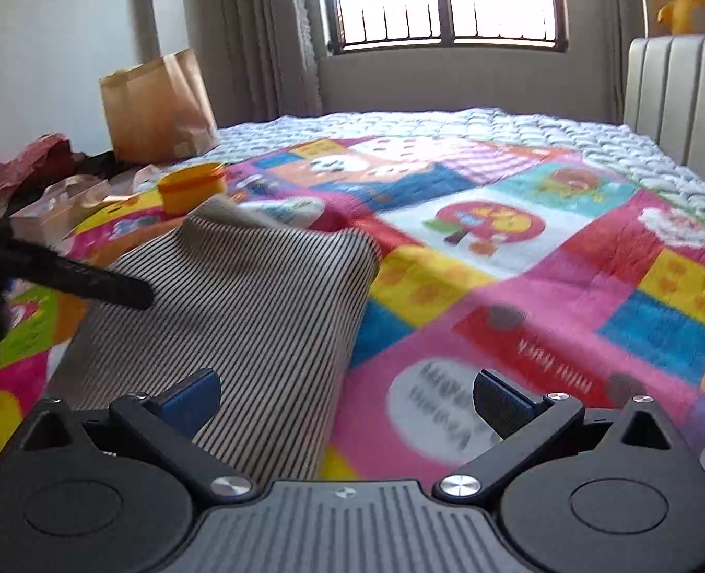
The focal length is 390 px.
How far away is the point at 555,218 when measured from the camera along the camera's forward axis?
0.414 metres

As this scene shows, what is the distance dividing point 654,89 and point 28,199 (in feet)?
5.932

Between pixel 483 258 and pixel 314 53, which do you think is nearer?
pixel 483 258

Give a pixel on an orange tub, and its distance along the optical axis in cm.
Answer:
(191, 185), 57.2 cm

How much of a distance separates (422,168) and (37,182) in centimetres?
111.0

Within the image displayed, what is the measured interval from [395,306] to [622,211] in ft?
1.151

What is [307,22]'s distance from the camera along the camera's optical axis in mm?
1890

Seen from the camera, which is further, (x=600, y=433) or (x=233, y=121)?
(x=233, y=121)

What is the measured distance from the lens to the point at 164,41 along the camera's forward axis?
1.475 m

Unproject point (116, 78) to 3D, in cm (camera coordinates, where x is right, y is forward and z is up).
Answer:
(-67.2, 84.6, 59.2)

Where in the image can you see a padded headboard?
[692,98]

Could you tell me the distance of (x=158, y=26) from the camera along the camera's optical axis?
1411 millimetres

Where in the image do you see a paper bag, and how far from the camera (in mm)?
[153, 103], 925 mm

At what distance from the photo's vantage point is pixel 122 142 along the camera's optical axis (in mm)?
1027

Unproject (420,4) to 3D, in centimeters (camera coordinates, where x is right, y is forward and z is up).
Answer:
(39.5, 177.0, 159.3)

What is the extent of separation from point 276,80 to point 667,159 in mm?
2084

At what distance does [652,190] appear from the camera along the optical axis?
0.470m

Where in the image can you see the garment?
(248,312)

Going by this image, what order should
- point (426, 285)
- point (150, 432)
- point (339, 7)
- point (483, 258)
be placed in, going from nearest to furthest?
1. point (150, 432)
2. point (426, 285)
3. point (483, 258)
4. point (339, 7)

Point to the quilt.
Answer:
(524, 291)

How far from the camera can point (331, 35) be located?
199.1 cm

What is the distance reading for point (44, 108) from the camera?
41.35 inches
